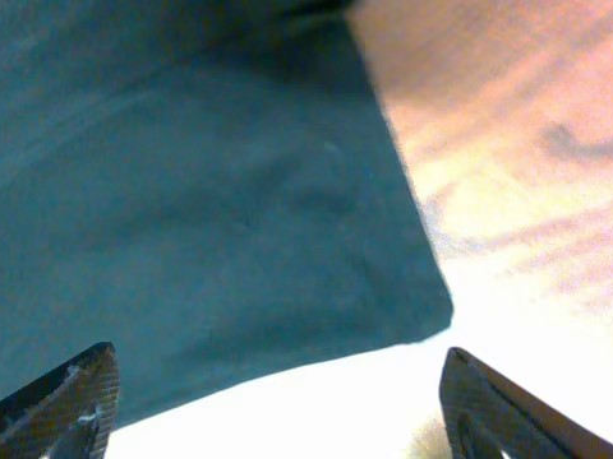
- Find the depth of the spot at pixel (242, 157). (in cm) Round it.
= 20
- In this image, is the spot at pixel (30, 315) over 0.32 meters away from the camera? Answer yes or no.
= No
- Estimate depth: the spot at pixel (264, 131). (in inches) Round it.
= 8
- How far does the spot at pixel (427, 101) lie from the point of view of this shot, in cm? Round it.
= 20
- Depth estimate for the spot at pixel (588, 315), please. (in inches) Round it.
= 9
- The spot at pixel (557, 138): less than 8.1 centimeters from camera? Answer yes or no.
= No
